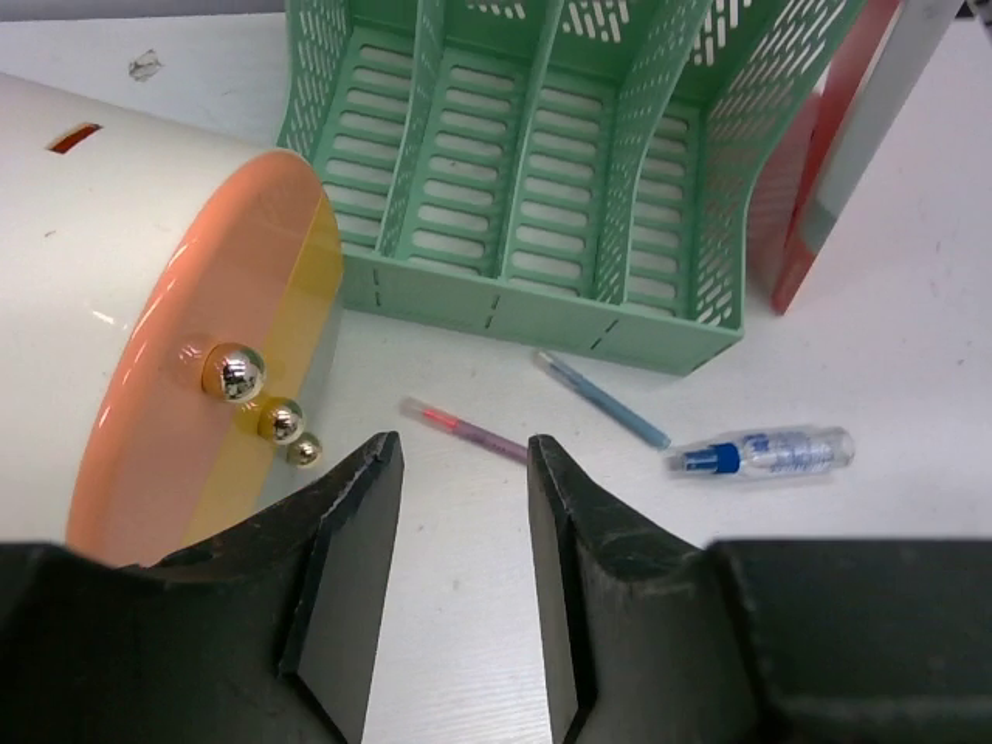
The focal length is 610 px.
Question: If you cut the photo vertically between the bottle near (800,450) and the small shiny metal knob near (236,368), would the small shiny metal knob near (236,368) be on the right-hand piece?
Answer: no

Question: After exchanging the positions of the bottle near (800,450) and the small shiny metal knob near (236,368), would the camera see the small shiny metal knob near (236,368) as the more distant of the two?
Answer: yes

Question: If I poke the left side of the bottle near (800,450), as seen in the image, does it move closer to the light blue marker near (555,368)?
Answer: no

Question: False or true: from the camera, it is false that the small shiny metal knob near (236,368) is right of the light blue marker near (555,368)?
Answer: true

